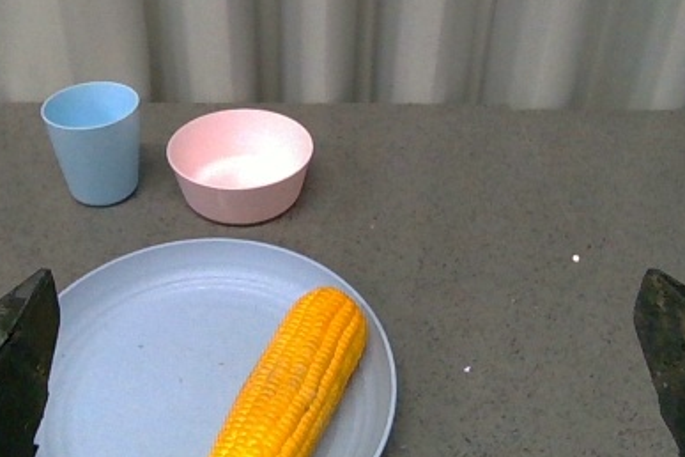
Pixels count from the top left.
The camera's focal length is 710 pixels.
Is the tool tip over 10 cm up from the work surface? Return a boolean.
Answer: True
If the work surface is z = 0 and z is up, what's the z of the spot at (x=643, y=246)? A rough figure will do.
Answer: 0 cm
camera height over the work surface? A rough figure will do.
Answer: 35 cm
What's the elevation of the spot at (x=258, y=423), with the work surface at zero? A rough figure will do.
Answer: 5 cm
